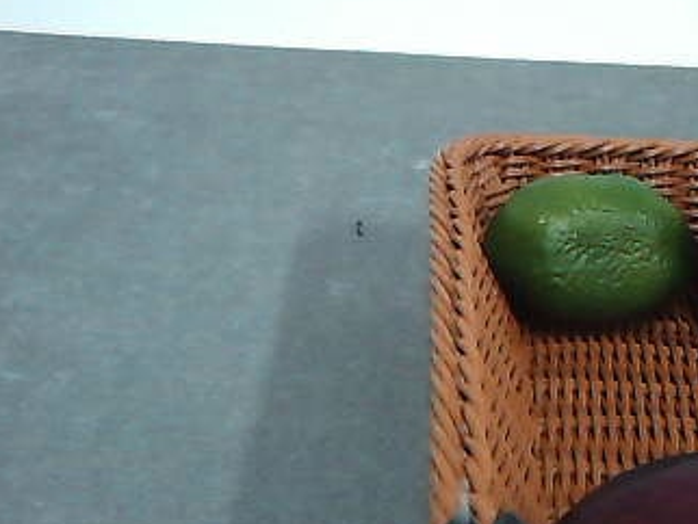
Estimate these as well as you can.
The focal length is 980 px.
The green lime-like fruit at (592,247) lies at roughly 0.347 m from the camera.
Relative to the spot at pixel (512,338), the spot at pixel (202,195) is further back by 0.162 m.
From where the picture was taken, the spot at pixel (614,247) is about 0.348 m away.
Weighing the spot at pixel (200,92) against the spot at pixel (625,403) for camera distance, the nearer is the spot at pixel (625,403).
Between the spot at pixel (74,94) and the spot at pixel (319,278), the nearer to the camera turns out to be the spot at pixel (319,278).
